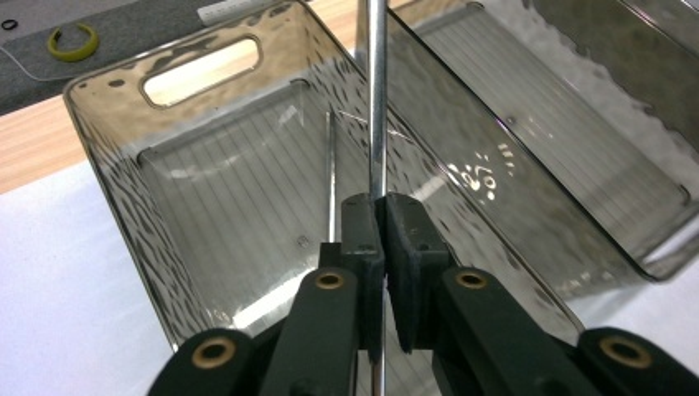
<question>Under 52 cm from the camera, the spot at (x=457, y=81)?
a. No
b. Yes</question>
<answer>b</answer>
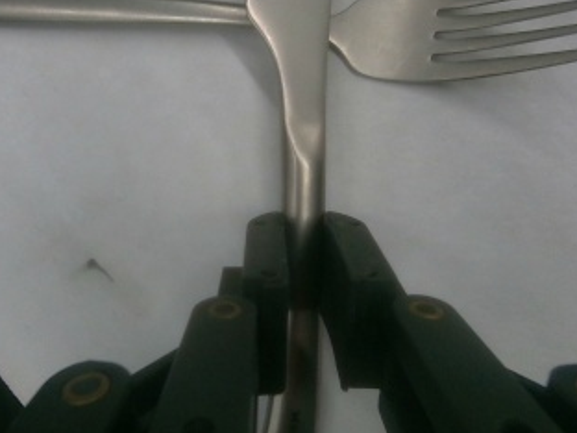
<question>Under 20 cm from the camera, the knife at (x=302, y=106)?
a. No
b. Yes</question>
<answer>b</answer>
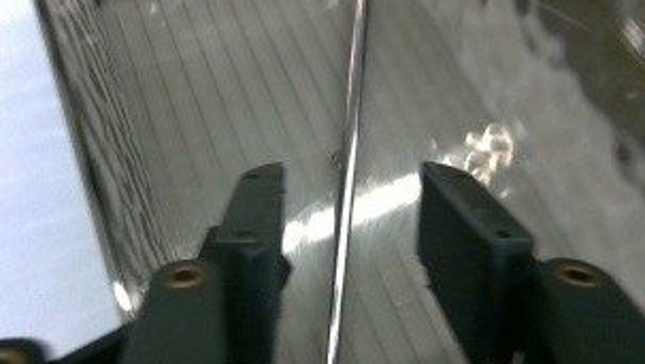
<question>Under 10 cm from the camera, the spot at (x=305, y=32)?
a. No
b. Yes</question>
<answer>a</answer>
